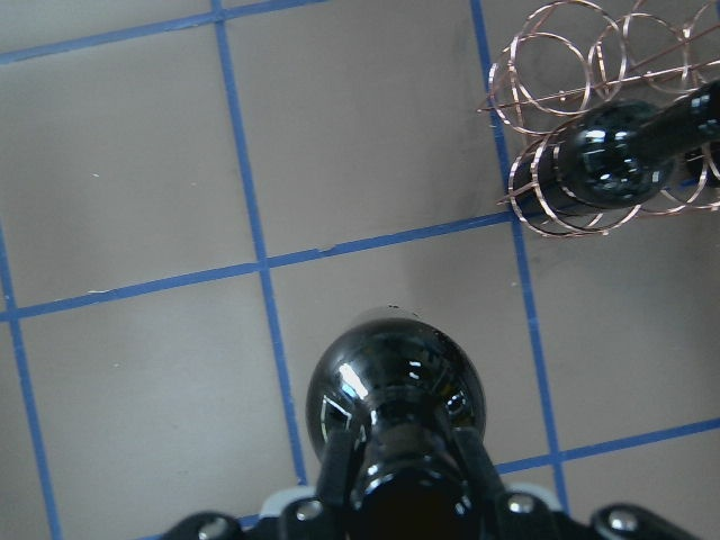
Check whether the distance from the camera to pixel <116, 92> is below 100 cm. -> Yes
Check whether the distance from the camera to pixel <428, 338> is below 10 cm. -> No
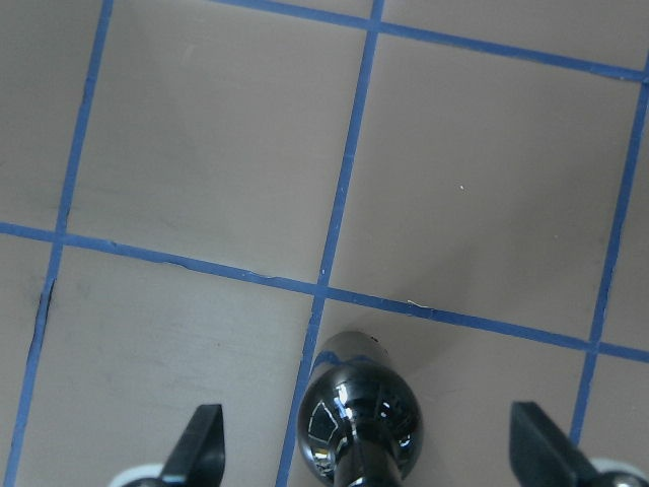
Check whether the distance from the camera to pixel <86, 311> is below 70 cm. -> Yes
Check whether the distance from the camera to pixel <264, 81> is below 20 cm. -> No
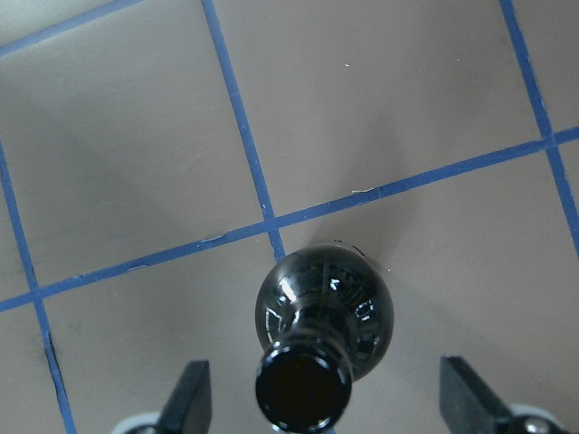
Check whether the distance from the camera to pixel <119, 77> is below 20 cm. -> No
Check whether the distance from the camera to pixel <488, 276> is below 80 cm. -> Yes
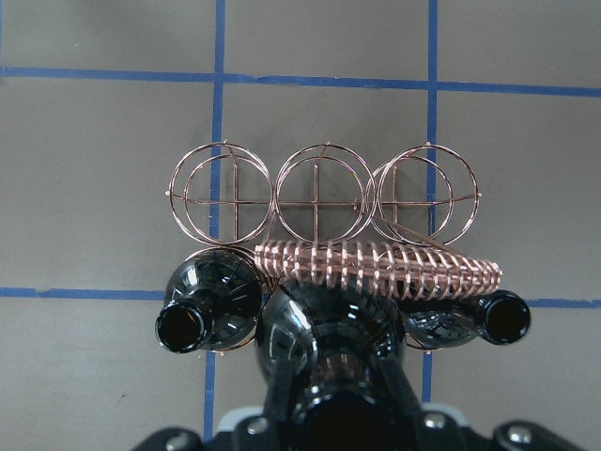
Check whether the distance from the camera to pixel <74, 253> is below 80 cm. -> Yes
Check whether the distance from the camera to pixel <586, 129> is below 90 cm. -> Yes
